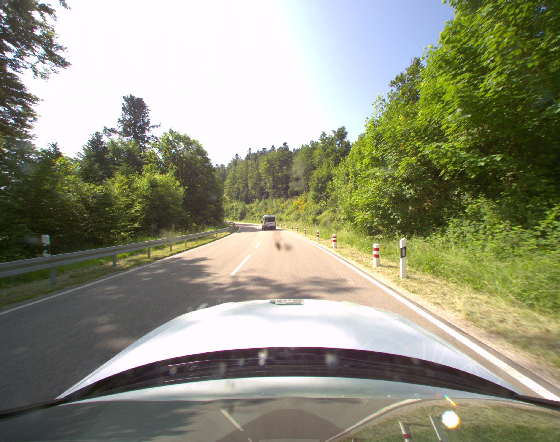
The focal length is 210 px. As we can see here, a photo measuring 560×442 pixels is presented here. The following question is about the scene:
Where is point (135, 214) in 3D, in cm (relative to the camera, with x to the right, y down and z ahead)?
(-1271, -46, 1790)

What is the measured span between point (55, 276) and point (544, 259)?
12.9m

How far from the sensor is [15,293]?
4.78 metres

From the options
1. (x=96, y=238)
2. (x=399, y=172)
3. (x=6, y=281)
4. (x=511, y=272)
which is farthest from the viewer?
(x=96, y=238)

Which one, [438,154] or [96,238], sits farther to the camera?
[96,238]

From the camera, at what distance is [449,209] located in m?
8.04

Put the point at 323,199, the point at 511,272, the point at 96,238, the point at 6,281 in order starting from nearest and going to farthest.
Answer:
the point at 511,272 → the point at 6,281 → the point at 96,238 → the point at 323,199

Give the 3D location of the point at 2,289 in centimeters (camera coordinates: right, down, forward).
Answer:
(-753, 185, 560)

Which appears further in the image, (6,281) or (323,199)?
(323,199)

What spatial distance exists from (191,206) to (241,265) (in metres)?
43.4

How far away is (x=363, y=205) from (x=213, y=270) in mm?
7492

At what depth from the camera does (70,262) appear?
5916 mm

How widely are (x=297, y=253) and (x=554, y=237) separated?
7663 mm

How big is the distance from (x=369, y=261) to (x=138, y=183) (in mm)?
21418

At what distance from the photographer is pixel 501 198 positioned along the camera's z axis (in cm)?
656

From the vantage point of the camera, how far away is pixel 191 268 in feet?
23.2

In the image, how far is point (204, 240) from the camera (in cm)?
1806

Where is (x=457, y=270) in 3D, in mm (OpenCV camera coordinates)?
(4615, 1327, 5569)

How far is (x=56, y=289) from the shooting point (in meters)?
5.11

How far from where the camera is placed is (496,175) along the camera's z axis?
23.6 feet

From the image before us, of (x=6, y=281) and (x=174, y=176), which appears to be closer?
(x=6, y=281)

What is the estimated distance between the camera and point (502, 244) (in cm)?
569

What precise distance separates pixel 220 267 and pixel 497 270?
23.9ft
